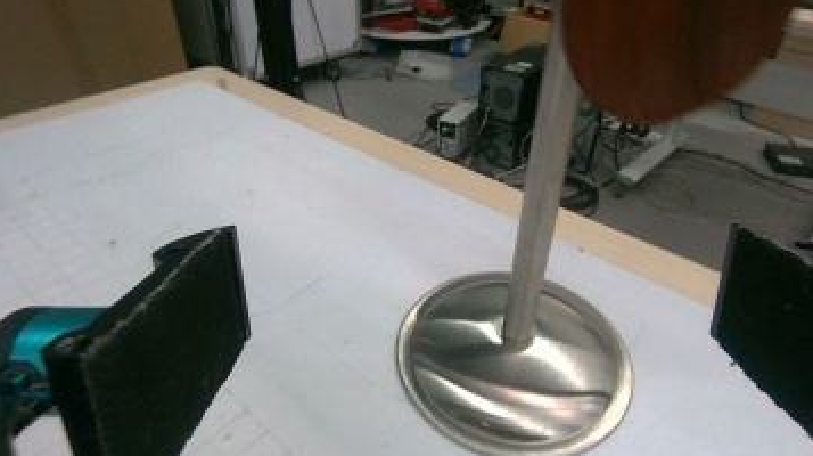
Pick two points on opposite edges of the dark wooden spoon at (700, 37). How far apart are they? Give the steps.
Real span ≈ 8.0 cm
Edges: (563, 37), (779, 37)
Span in pixels = 779 - 563 = 216 px
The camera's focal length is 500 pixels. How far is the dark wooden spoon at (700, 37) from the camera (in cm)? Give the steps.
Depth = focal length * real span / span in pixels = 500 * 8.0 / 216 = 18.5 cm
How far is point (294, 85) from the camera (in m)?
1.576
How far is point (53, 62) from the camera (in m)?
1.630
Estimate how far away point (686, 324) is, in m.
0.331
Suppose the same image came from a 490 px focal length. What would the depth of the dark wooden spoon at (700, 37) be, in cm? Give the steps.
Depth = focal length * real span / span in pixels = 490 * 8.0 / 216 = 18.1 cm
